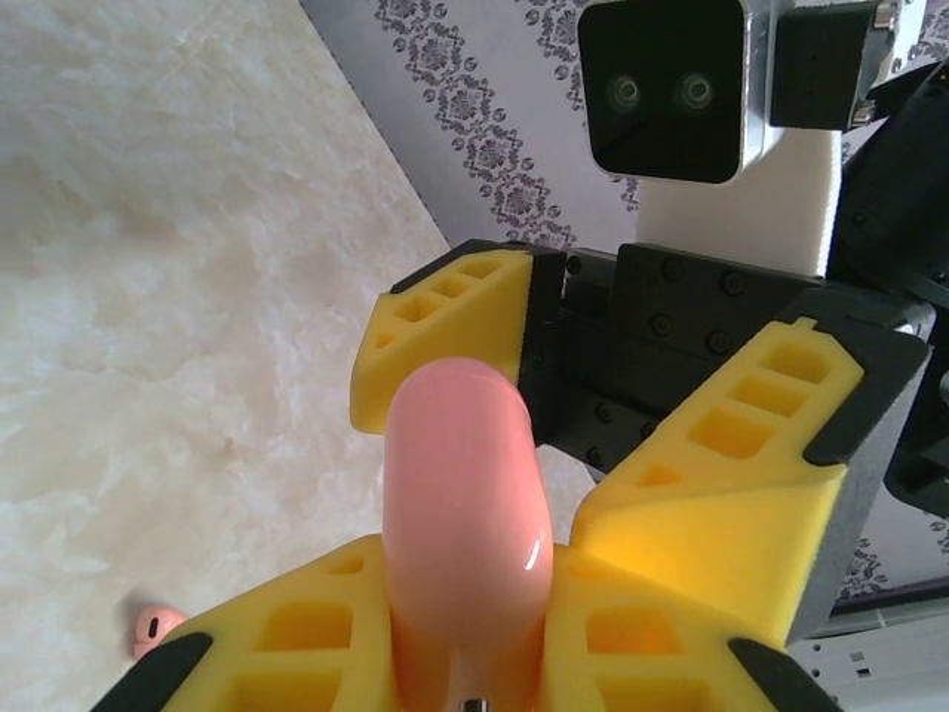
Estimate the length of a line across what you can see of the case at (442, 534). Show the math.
Actual size: about 2.0 cm
Edges: (383, 534), (552, 534)
Apparent size = 552 - 383 = 169 px
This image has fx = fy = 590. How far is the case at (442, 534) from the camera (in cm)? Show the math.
Distance = focal length * actual size / apparent size = 590 * 2.0 / 169 = 7.0 cm
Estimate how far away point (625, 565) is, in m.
0.086
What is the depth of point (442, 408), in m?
0.076
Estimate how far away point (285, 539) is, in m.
0.309
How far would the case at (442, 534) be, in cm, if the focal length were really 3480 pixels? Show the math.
Distance = focal length * actual size / apparent size = 3480 * 2.0 / 169 = 41.2 cm
